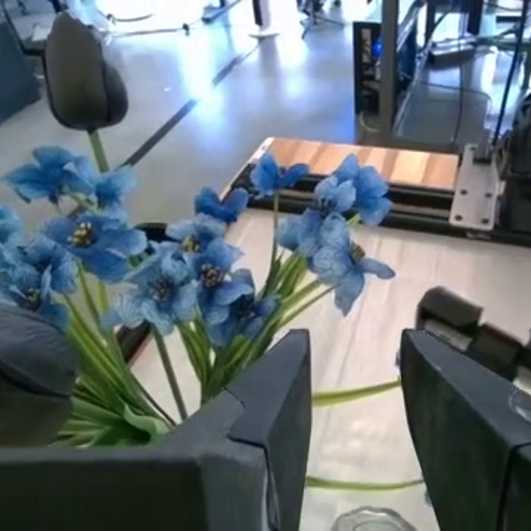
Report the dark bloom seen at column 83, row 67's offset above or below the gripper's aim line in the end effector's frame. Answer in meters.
Shift 0.068 meters up.
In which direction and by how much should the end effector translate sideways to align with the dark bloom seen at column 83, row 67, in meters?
Just about 0.107 meters to the left.
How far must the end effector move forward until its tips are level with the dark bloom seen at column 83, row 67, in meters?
About 0.120 meters, forward only.
